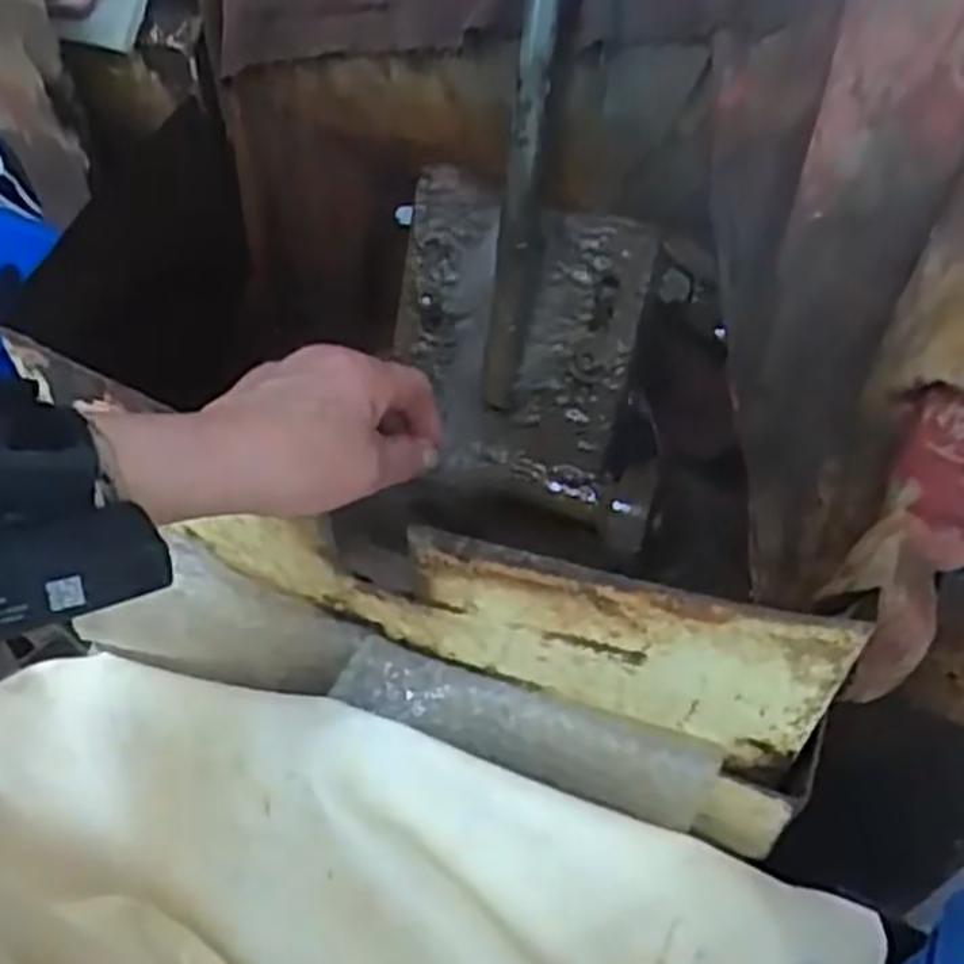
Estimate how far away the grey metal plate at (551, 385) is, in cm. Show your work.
Endpoints: (616, 216), (616, 551)
Real size ~ 21.2 cm
Size in pixels = 551 - 216 = 335 px
Focal length ~ 980 px
Depth = focal length * real size / size in pixels = 980 * 21.2 / 335 = 62.0 cm
